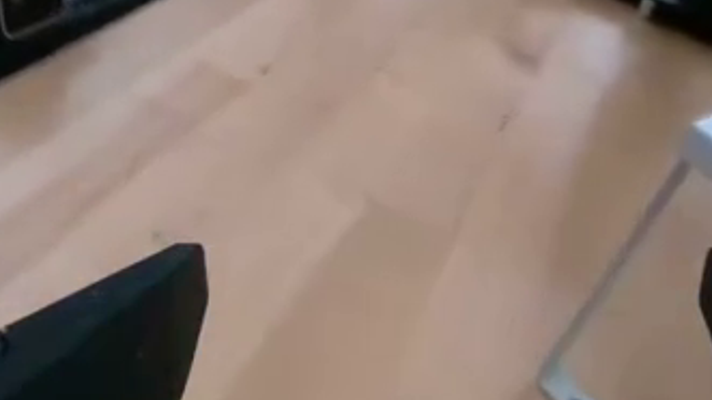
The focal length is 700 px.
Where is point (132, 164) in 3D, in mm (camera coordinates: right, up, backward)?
(-103, 17, -329)

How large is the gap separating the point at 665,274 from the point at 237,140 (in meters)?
0.233

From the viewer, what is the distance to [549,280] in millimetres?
338

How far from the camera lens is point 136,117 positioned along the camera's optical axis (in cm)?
35.4

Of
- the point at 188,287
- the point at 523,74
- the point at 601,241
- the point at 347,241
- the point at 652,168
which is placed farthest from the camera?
the point at 523,74

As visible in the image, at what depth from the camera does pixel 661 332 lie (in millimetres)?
329

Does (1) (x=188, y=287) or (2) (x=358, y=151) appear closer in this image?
(1) (x=188, y=287)

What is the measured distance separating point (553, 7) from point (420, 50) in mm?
175

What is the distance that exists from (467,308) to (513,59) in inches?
9.67

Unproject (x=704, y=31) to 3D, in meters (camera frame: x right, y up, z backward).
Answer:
(0.319, 0.154, -0.611)

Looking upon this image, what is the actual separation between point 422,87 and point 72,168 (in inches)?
8.43

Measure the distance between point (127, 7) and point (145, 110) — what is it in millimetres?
109

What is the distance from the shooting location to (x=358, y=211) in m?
0.341

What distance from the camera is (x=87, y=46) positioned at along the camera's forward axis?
0.389m

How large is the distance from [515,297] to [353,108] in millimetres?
147

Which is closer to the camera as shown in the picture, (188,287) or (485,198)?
(188,287)

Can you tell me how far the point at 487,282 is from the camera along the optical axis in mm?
327

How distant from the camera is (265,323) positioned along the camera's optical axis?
0.282 m

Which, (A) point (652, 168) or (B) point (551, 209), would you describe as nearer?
(B) point (551, 209)

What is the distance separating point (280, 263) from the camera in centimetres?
30.7

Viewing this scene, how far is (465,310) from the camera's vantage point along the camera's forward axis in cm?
31.0

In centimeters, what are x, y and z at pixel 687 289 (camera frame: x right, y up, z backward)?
(17.2, -4.6, -35.5)

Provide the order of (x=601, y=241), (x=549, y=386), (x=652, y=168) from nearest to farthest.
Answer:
(x=549, y=386), (x=601, y=241), (x=652, y=168)
